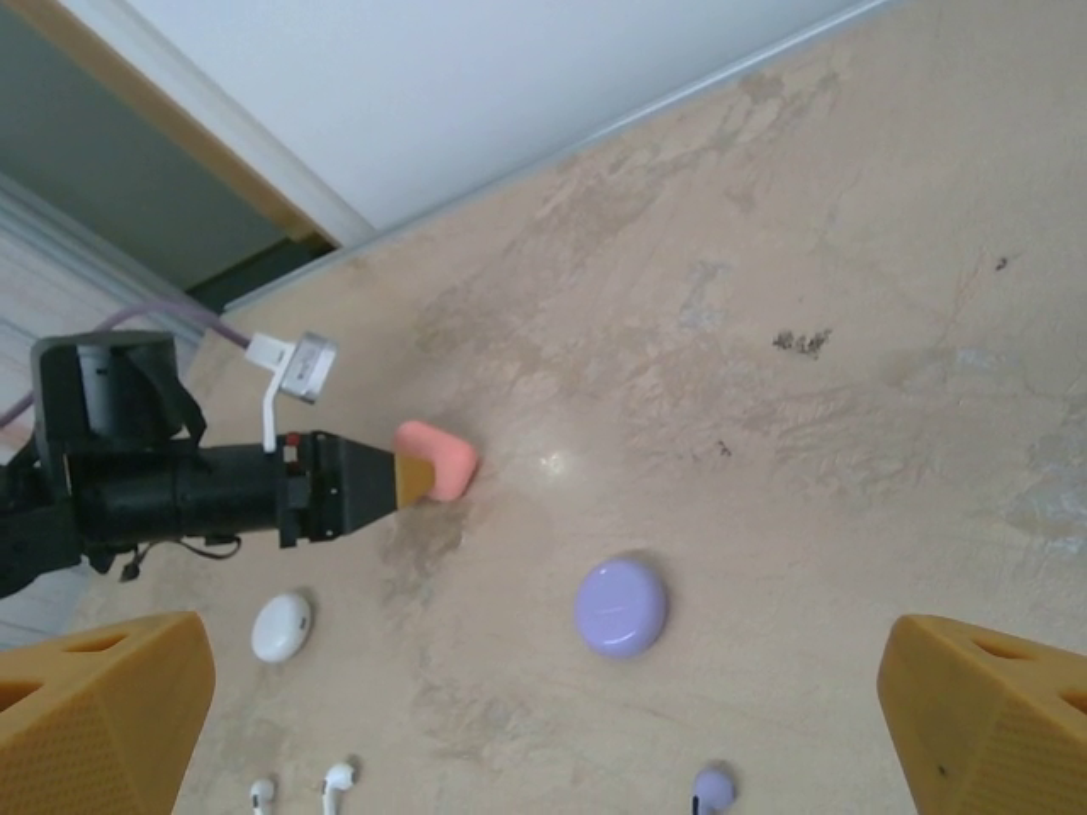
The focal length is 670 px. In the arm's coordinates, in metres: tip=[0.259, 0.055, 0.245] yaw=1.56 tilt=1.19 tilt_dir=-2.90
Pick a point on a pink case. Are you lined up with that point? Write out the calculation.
Pink case: pixel (435, 460)
Spot straight below the gripper: (885, 812)
Offset right in the picture ≈ -0.219 m
Offset up in the picture ≈ 0.213 m
Picture right, in the arm's axes = (cos(yaw), sin(yaw)) = (cos(1.56), sin(1.56)) = (0.011, 1.000)
Picture up, in the arm's axes = (-sin(yaw), cos(yaw)) = (-1.000, 0.011)
Move = offset right · picture right + offset up · picture up = -0.219 · (0.011, 1.000) + 0.213 · (-1.000, 0.011) = (-0.215, -0.217) m
New position = tip + move = (0.259, 0.055) + (-0.215, -0.217) = (0.044, -0.162) m
Distance to move = √((-0.215)² + (-0.217)²) = 0.305 m
Lined up (within 0.02 m)? 0.305 ≥ 0.02, so no
